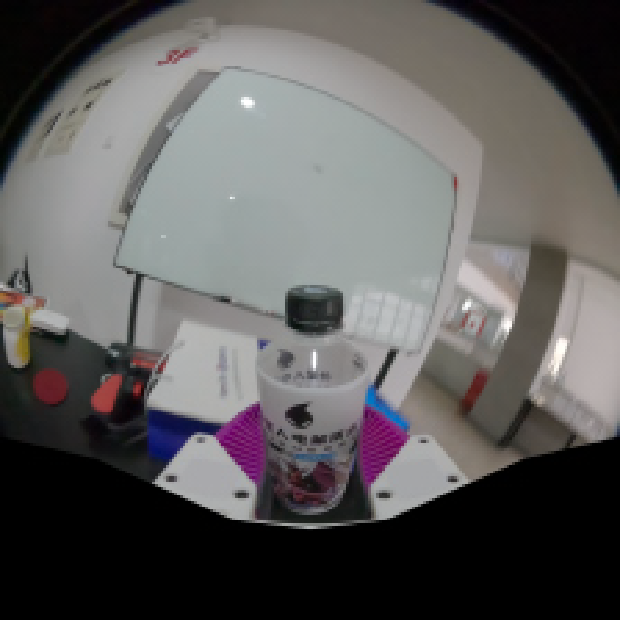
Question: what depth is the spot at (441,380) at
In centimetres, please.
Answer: Its depth is about 407.6cm.

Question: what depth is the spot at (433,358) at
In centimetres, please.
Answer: Its depth is about 445.3cm.

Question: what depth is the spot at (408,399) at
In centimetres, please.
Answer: Its depth is about 283.7cm.

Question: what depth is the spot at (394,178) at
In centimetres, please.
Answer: Its depth is about 81.2cm.

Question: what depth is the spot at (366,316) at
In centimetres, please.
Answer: Its depth is about 85.5cm.

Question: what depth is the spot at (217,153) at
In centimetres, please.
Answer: Its depth is about 61.4cm.

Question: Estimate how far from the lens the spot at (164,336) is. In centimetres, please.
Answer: 107.4cm, roughly.

